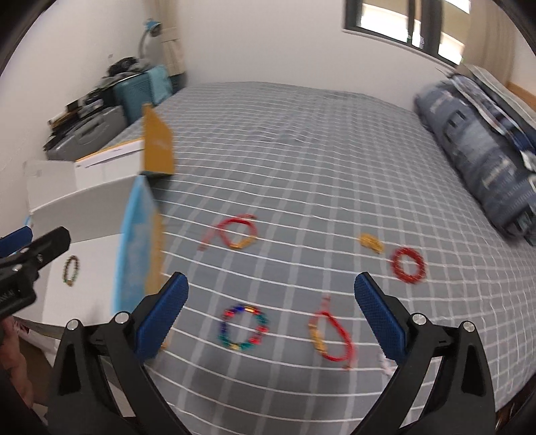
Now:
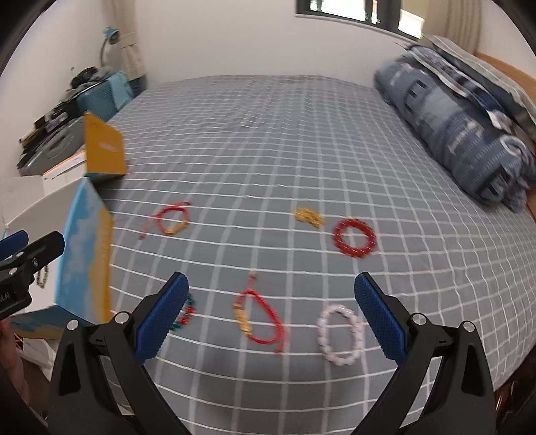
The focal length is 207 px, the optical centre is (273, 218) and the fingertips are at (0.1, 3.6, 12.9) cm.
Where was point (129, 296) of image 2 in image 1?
[190, 311]
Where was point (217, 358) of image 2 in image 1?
[293, 376]
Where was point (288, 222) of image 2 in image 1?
[353, 246]
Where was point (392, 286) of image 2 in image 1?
[437, 311]
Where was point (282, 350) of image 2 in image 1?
[351, 366]
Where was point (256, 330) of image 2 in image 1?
[330, 348]
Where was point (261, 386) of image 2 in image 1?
[332, 399]
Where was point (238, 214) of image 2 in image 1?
[307, 234]
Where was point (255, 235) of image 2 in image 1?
[324, 257]
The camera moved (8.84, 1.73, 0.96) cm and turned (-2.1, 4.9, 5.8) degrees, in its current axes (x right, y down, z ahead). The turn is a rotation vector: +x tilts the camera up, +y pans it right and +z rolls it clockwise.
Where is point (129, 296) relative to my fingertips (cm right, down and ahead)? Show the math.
In image 1: (190, 311)
Lens distortion: too large to triangulate
Depth by eye: about 23.5 cm
Right of the camera: about -21.4 cm
Down from the camera: about 11.7 cm
From the fingertips = (right, down, depth) - fingertips = (-21.4, 11.7, 23.5) - (0.1, 3.6, 12.9) = (-21.5, 8.1, 10.6) cm
Would the fingertips close on that exact spot? no
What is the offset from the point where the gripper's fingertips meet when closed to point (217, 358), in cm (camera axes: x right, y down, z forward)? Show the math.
In image 1: (293, 376)
Lens distortion: too large to triangulate
Depth by eye: about 19.2 cm
Right of the camera: about -6.5 cm
Down from the camera: about 16.3 cm
From the fingertips = (right, down, depth) - fingertips = (-6.5, 16.3, 19.2) - (0.1, 3.6, 12.9) = (-6.6, 12.7, 6.3) cm
Would the fingertips close on that exact spot? no
